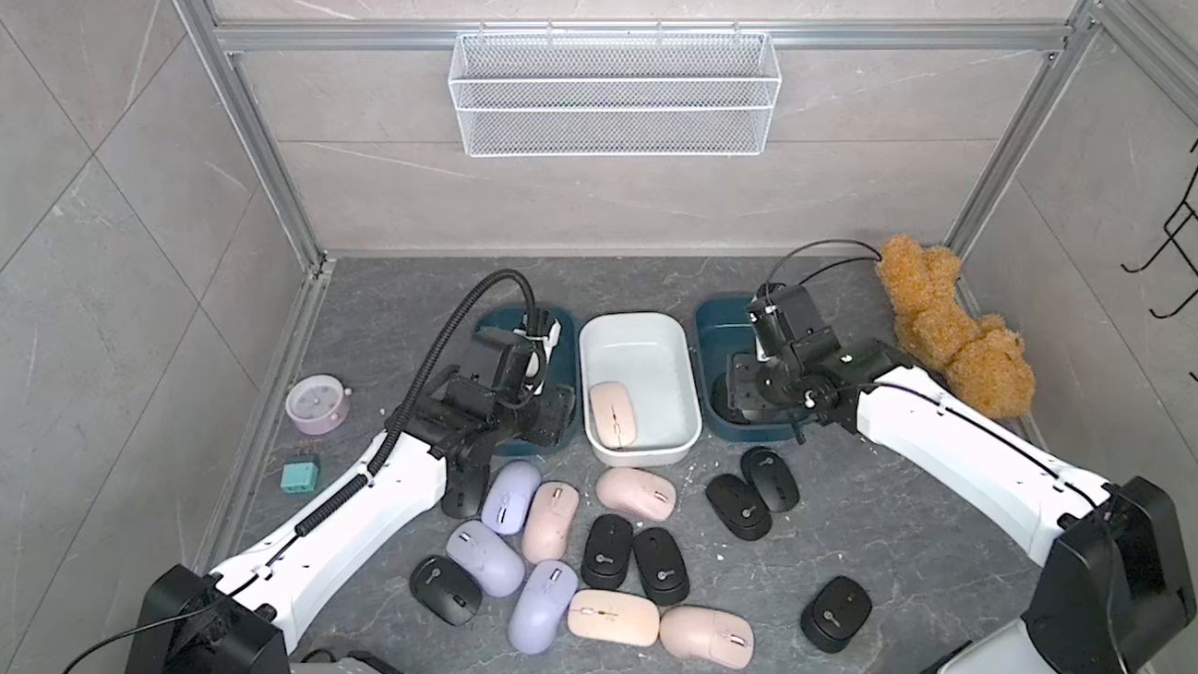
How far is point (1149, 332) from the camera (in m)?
0.850
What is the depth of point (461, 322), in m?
0.604
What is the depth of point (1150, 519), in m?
0.442
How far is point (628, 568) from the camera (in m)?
0.870
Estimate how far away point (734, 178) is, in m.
1.147
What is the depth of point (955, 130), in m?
1.075
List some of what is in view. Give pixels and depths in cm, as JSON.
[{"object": "purple mouse", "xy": [500, 571], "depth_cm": 85.4}, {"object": "black mouse", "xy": [836, 610], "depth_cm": 82.1}, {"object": "pink mouse", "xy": [652, 498], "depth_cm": 90.6}, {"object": "black mouse", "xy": [609, 537], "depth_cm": 87.7}, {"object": "pink mouse", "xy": [618, 617], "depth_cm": 81.6}, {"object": "white storage box", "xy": [650, 354], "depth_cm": 108.8}]
